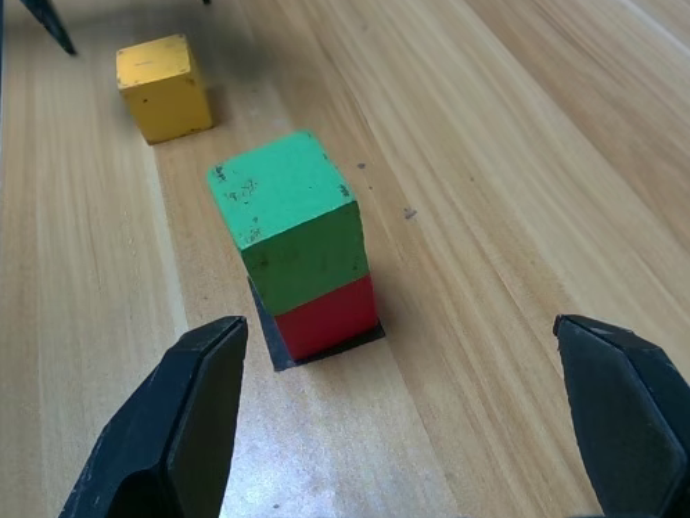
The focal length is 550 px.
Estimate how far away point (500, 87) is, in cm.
31.0
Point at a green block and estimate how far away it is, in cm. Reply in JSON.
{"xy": [288, 207], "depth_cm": 16.8}
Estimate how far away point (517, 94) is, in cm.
30.5
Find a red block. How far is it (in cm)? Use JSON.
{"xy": [338, 315], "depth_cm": 21.3}
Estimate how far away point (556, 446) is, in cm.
19.6
